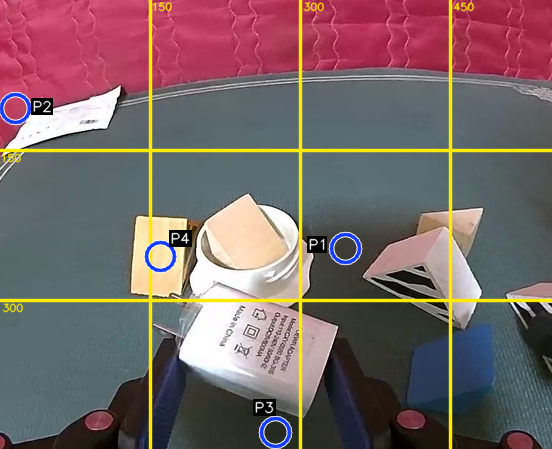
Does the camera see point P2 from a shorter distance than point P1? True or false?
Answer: False.
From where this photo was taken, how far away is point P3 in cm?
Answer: 13.0
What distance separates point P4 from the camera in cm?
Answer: 18.7
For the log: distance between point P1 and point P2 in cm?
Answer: 50.5
